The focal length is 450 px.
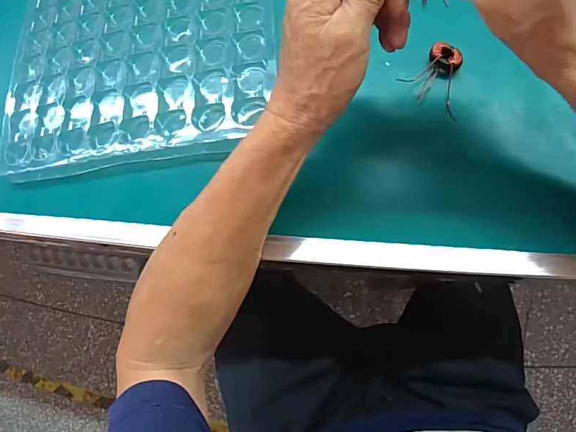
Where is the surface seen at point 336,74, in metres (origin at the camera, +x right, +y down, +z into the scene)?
(0.028, -0.079, 0.241)

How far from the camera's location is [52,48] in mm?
395

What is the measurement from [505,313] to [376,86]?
1.045 feet

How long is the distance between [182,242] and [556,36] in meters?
0.266

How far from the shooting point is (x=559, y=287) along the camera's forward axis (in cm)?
96.7

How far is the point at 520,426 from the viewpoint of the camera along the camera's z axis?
40.9 cm

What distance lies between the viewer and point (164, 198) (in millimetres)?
375

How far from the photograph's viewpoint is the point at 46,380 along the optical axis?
3.534 ft

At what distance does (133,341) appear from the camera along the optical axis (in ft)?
0.972

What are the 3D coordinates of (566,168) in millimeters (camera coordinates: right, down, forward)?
(242, -41, 332)

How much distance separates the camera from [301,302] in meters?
0.536

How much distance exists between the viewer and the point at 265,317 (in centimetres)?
52.2

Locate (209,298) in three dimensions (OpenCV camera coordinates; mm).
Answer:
(-53, 55, 295)

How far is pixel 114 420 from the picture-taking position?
26.2 cm
